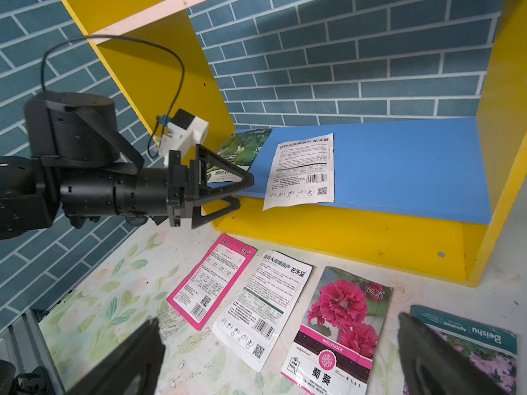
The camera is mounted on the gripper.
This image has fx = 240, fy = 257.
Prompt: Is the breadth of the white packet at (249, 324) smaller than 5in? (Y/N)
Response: Y.

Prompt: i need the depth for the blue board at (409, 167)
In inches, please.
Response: Approx. 14.0in.

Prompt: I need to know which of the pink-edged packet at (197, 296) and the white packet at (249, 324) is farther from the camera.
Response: The pink-edged packet.

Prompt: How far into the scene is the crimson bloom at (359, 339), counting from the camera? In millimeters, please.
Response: Approx. 349mm.

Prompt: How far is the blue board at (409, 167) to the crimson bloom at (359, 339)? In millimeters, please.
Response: Approx. 245mm.

